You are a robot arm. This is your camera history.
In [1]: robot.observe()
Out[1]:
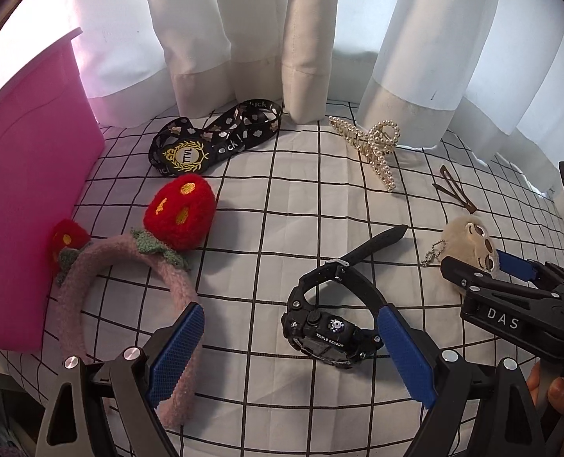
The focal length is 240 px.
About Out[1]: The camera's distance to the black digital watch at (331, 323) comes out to 117 millimeters.
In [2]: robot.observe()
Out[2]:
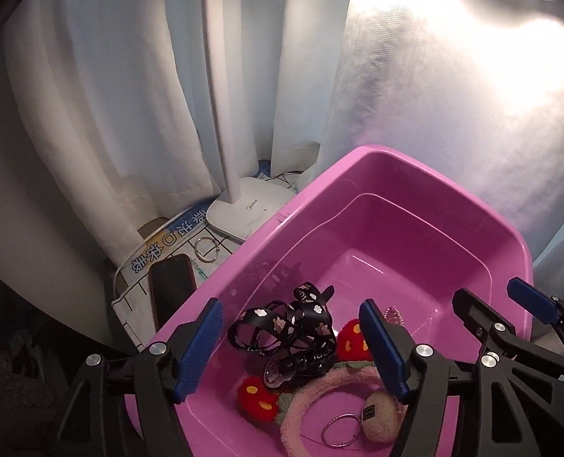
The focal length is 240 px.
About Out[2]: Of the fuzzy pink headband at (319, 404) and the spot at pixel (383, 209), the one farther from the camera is the spot at pixel (383, 209).
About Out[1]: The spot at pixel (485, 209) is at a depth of 226 millimeters.
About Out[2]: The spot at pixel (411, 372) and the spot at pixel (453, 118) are 317 millimeters apart.
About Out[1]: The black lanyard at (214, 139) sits 257 millimeters from the camera.
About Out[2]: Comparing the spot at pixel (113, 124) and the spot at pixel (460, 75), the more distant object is the spot at pixel (113, 124).
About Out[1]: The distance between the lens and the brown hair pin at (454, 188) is 238 millimeters.
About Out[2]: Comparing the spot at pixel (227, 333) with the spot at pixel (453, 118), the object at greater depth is the spot at pixel (453, 118).
